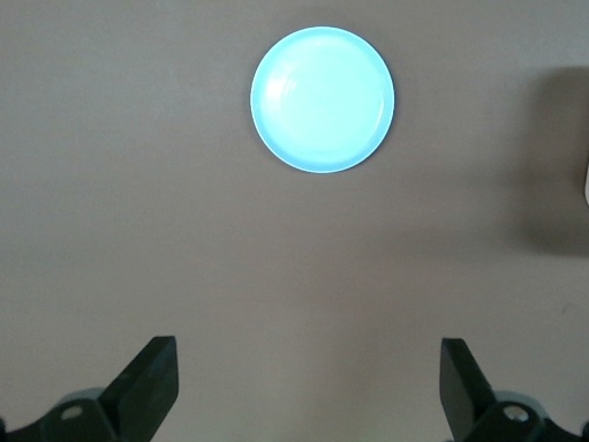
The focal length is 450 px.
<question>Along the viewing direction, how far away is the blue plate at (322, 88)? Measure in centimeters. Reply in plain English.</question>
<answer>The range from the camera to the blue plate at (322, 88) is 58.4 cm.</answer>
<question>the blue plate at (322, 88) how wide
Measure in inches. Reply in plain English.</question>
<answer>The estimated width of the blue plate at (322, 88) is 7.2 in.</answer>
